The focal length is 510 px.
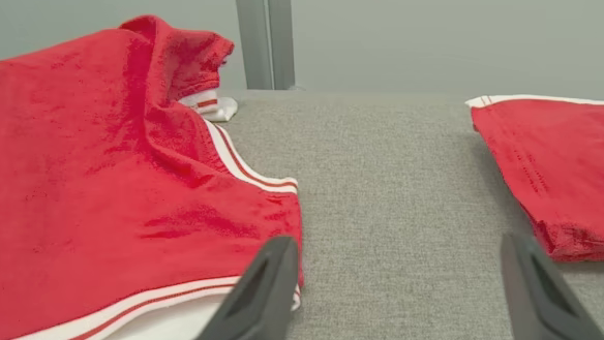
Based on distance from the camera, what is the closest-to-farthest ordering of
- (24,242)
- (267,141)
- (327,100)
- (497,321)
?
(497,321)
(24,242)
(267,141)
(327,100)

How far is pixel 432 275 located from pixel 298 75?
23.06 inches

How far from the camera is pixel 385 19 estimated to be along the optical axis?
73.6cm

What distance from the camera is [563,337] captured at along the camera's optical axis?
73 millimetres

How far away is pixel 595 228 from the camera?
230mm

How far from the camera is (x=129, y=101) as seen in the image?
0.341m

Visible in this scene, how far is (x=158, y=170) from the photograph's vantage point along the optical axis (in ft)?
1.041

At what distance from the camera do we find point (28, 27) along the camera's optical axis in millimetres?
783

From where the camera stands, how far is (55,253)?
0.254m

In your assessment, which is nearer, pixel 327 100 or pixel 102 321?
pixel 102 321

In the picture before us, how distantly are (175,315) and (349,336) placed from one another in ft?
0.245

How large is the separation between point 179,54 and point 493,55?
530 millimetres

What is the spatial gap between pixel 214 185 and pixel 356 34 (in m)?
0.522

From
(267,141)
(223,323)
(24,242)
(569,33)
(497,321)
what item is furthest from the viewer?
(569,33)

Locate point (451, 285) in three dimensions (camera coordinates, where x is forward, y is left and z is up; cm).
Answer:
(23.7, -7.2, -5.6)

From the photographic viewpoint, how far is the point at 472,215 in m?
0.284

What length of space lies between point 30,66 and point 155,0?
0.455m

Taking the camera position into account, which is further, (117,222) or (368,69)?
(368,69)

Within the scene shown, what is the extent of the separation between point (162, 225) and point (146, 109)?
88 mm

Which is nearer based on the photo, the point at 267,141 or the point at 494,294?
the point at 494,294

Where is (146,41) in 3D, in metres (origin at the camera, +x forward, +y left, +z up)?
(0.363, 0.101, 0.084)

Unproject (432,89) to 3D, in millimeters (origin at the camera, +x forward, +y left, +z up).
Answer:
(776, -201, 124)

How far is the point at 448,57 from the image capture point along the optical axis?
75.1 centimetres
